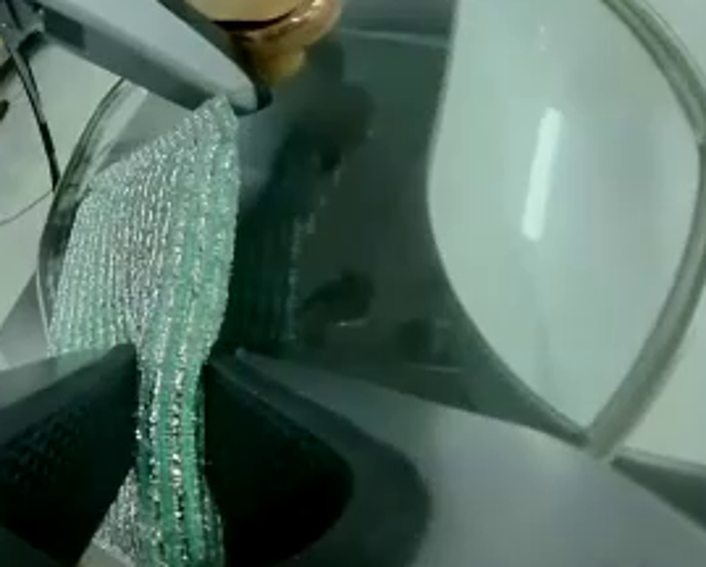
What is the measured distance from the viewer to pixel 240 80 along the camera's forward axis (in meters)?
0.10

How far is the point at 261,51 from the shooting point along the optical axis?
0.10m

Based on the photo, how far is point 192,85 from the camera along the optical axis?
99 millimetres

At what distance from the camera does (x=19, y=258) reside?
1283mm

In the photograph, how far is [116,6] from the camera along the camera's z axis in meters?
0.07

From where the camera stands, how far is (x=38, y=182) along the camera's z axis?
4.711 feet

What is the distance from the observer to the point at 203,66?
0.316ft

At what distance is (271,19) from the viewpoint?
98 mm

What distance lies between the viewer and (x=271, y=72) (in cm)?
11.3
